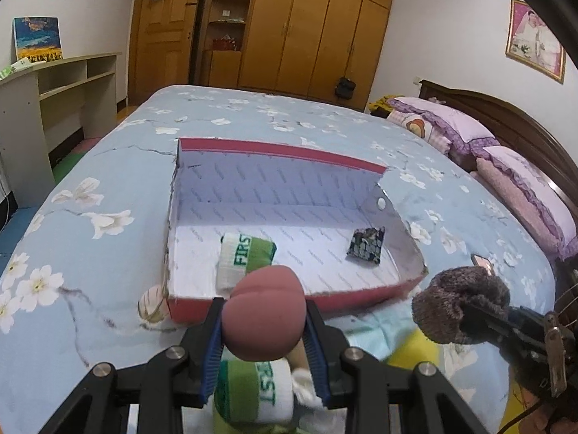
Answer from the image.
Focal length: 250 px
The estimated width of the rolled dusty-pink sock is 36 millimetres.
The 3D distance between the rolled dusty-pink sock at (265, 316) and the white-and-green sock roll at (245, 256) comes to 132 millimetres.
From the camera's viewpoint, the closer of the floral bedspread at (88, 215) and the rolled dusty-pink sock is the rolled dusty-pink sock.
